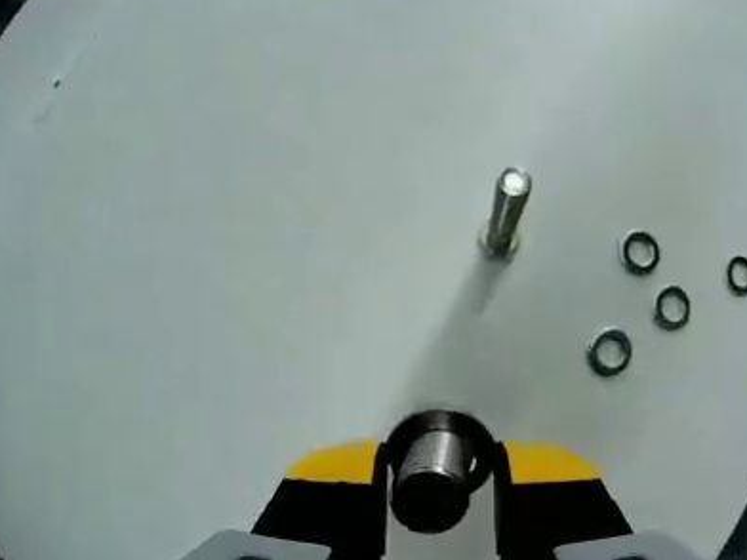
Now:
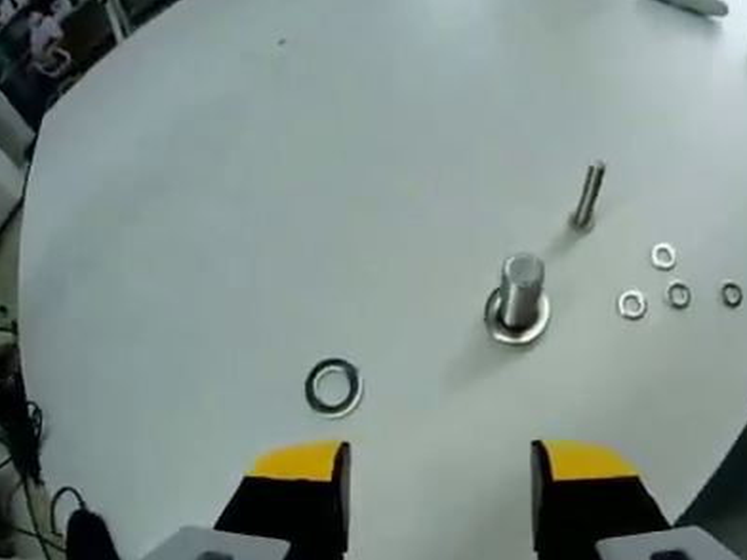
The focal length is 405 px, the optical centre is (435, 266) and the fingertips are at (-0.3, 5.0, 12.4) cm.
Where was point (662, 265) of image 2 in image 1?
[642, 264]
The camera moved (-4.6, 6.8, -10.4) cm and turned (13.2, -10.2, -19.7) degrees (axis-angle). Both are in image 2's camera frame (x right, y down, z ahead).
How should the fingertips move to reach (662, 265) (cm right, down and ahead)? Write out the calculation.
Match in image 1: (642, 264)
Lens distortion: noticeable, but triangulation still works here
With the camera's turn undone = (642, 264) rotated by (-13.2, 10.2, 19.7) degrees = (724, 460)
Disparity in y = 460 − 265 = 195 px
Pixels from centre = 460 − 266 = 194 px
Depth = (focal length × move down − pixels from centre × move ahead) / disparity = (405 × 6.8 − 194 × (-10.4)) / 195 = (2754 − (-2017.6)) / 195 = 4771.6 / 195 = 24.5 cm
Right of the camera ≈ 15.5 cm
Down from the camera ≈ 0.0 cm
Offset = (right, down, depth) − fingertips = (15.5, 0.0, 24.5) − (-0.3, 5.0, 12.4) = (15.8, -5.0, 12.1) cm
Would the fingertips close on that exact spot? no
